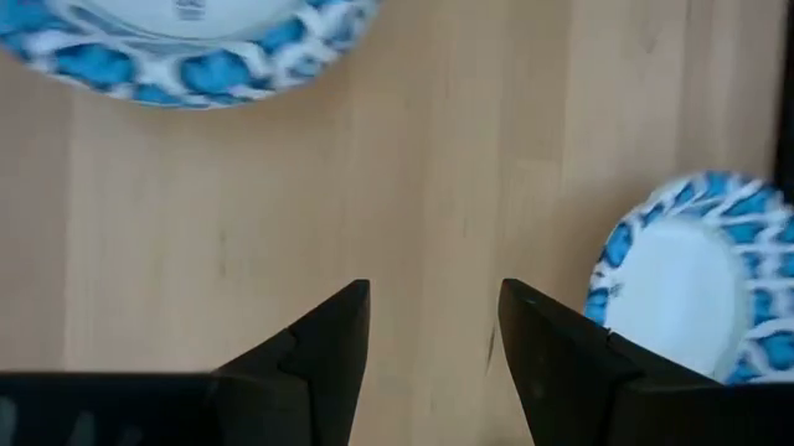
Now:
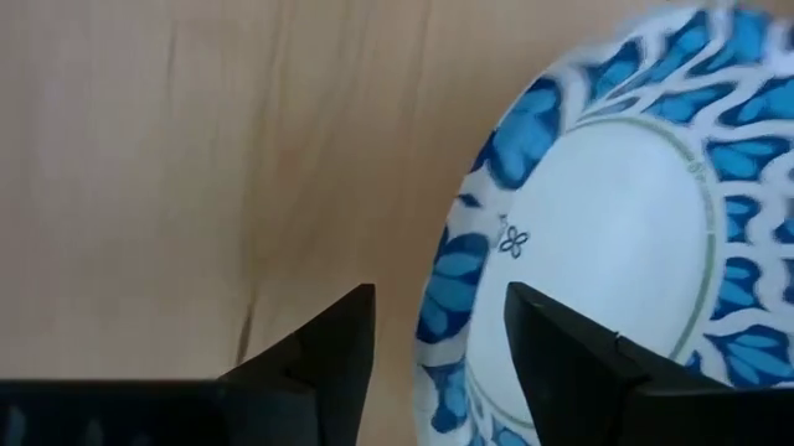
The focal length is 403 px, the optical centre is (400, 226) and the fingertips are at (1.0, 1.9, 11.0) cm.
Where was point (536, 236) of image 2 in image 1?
[628, 285]
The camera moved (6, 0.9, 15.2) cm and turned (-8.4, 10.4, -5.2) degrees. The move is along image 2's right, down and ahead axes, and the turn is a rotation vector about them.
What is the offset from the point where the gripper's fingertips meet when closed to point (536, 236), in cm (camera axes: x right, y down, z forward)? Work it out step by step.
Match in image 1: (628, 285)
Lens distortion: too large to triangulate
Estimated depth: about 14.0 cm
Right of the camera = (x - centre x) * depth / focal length = (536 - 400) * 14.0 / 403 = 4.7 cm
Down from the camera = (y - centre y) * depth / focal length = (236 - 226) * 14.0 / 403 = 0.3 cm
Offset = (right, down, depth) - fingertips = (4.7, 0.3, 14.0) - (1.0, 1.9, 11.0) = (3.7, -1.6, 3.0) cm
Would the fingertips close on that exact spot? no
